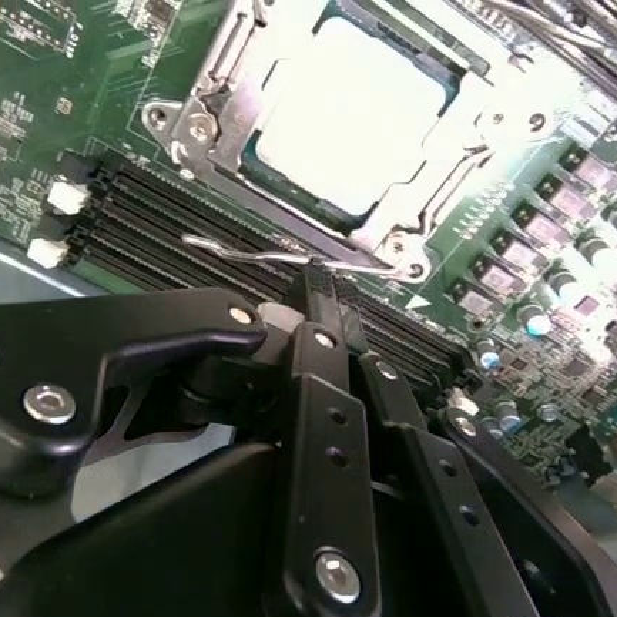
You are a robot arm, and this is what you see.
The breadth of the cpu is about 44 millimeters.
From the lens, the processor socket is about 159 millimeters away.
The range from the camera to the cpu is 154 millimeters.
